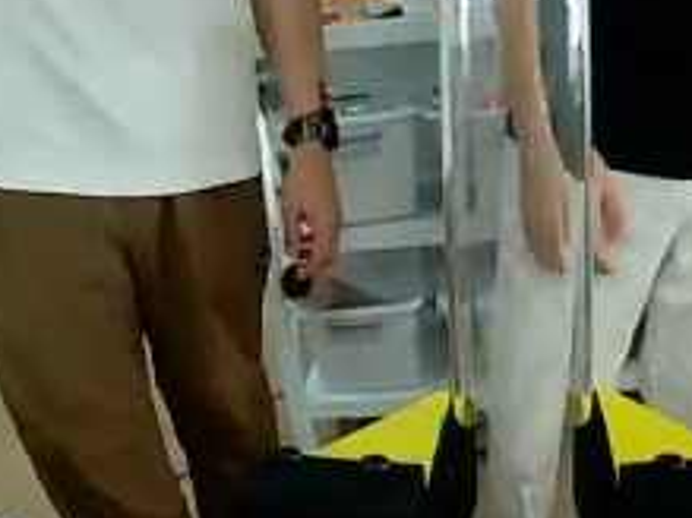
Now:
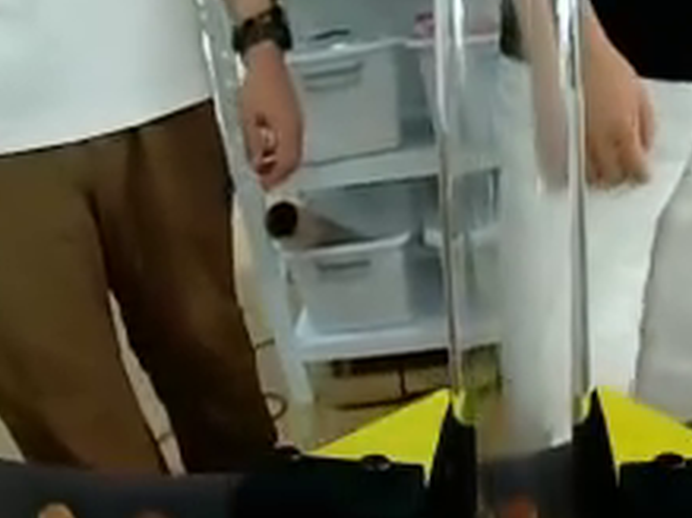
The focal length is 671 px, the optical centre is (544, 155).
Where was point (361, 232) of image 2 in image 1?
[375, 295]
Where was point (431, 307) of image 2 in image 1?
[442, 371]
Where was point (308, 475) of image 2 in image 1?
on the gripper
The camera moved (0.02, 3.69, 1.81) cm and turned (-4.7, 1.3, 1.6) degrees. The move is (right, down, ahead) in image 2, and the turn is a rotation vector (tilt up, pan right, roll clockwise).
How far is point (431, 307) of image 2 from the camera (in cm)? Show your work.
In image 1: (442, 371)
Lens distortion: too large to triangulate
Depth ~ 150.7 cm
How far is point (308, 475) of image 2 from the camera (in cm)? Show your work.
In image 1: it moves with the camera, so can't triangulate
Depth ~ 7.0 cm
